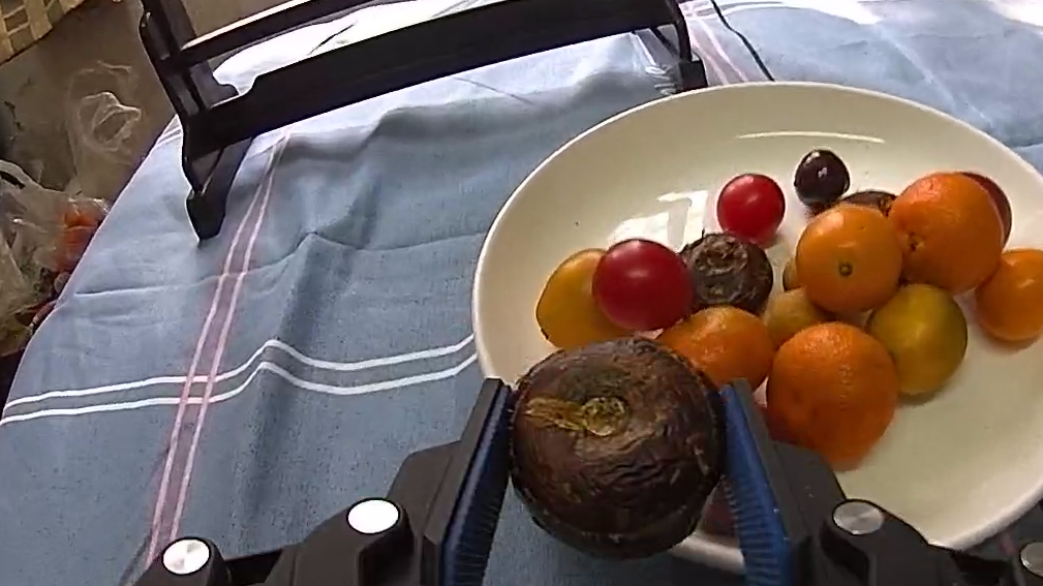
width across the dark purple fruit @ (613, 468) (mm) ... 36
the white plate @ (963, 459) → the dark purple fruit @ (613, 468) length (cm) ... 15.1
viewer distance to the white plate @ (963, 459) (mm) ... 183
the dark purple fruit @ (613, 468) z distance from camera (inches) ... 3.9
